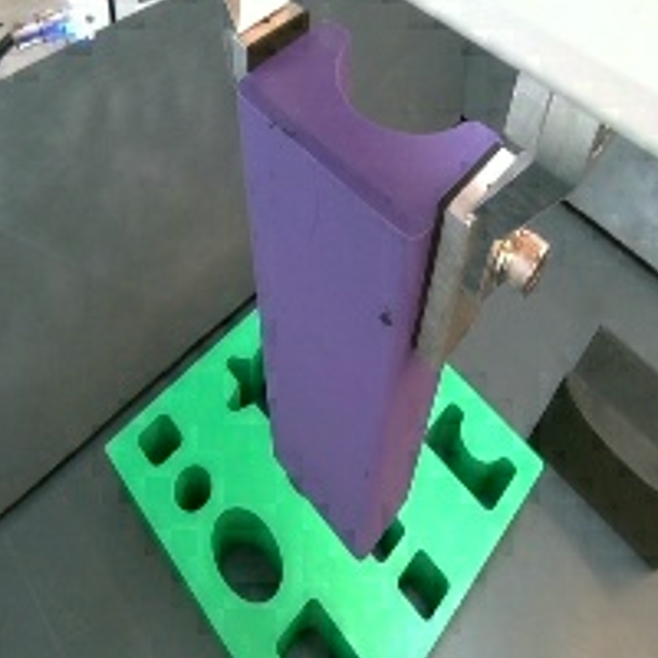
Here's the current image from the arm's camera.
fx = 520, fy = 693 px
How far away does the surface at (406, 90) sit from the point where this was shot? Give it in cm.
59
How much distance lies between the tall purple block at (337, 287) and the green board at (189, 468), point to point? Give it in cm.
25
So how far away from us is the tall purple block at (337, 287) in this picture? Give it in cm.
14
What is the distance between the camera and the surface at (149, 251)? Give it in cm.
43
